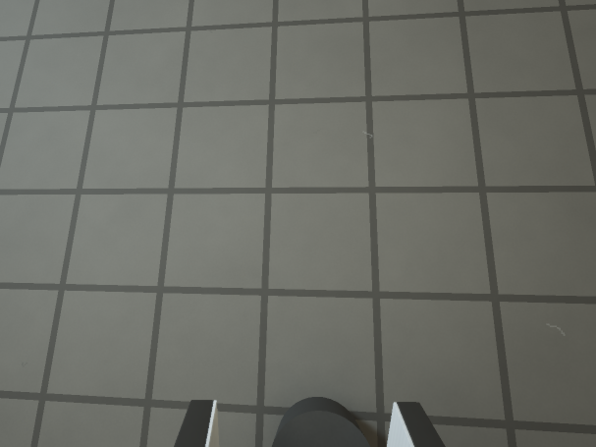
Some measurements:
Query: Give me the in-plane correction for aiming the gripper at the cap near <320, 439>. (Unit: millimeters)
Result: Right: 7 millimetres and down: 14 millimetres
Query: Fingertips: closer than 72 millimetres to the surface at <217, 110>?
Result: No
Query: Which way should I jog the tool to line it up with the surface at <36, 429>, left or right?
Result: Left
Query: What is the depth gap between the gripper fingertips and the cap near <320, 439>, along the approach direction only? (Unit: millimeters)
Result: 9 millimetres
